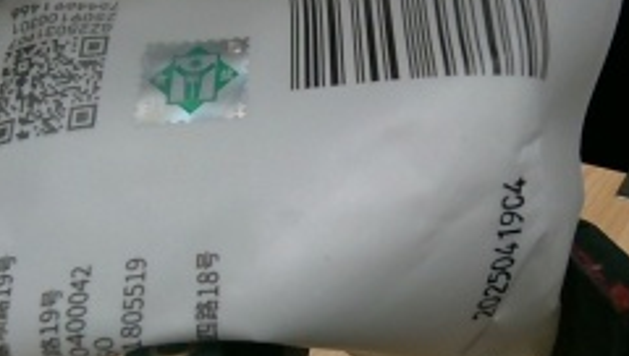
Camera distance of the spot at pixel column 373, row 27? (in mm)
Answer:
~64 mm
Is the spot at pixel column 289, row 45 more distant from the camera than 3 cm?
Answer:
Yes
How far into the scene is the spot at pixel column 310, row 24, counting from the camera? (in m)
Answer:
~0.07 m
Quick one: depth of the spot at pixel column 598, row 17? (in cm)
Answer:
~6 cm
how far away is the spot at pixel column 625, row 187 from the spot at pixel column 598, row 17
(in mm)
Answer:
~316 mm
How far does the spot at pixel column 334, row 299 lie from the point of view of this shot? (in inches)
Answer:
~2 in
